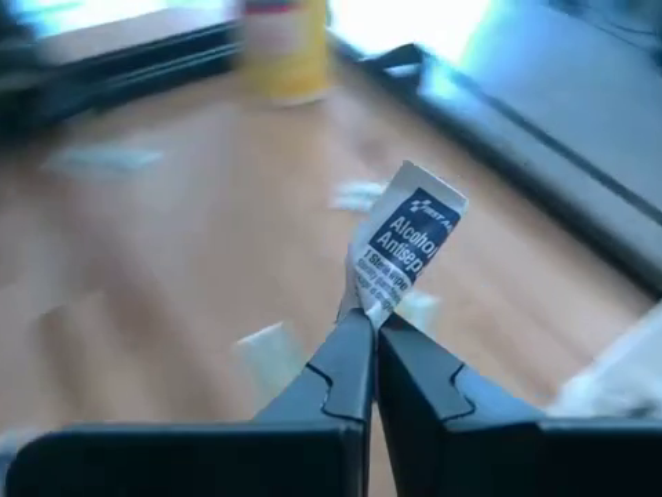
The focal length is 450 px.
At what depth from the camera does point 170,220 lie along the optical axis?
1.246 ft

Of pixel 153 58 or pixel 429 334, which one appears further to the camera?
pixel 153 58

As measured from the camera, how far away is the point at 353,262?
10.6cm

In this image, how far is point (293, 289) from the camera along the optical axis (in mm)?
344

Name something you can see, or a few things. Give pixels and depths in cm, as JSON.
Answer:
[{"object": "small white packet", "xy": [402, 249], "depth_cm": 10.2}]

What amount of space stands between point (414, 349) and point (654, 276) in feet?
1.215

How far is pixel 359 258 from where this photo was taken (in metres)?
0.106

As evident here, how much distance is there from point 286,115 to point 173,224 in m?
0.178

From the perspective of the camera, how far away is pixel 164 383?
294 mm

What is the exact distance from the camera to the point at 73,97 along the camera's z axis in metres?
0.444

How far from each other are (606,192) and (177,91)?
1.510 feet

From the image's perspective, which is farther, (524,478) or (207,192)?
(207,192)

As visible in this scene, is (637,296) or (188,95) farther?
(188,95)

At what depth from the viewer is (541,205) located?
408 millimetres

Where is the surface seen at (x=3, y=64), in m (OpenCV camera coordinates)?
(-0.291, -0.163, 0.395)

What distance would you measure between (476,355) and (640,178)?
5.567ft

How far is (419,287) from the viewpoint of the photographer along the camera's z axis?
0.350 meters

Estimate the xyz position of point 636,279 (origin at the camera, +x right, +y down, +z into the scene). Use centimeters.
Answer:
(25.1, 2.5, 36.2)
